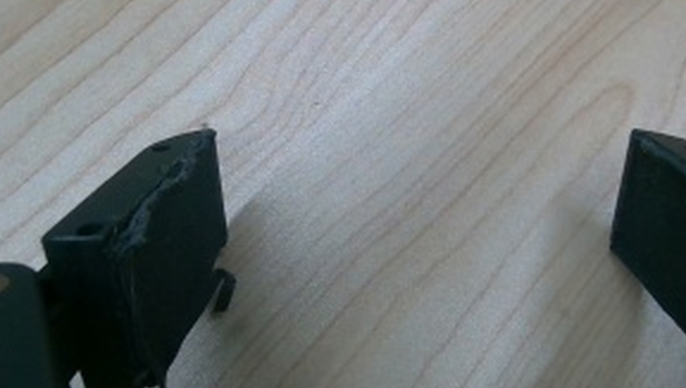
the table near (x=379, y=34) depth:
120 mm.
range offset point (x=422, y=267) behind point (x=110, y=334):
32 mm.
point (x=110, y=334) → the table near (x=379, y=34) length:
86 mm.
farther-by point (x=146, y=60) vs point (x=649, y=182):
45 mm.
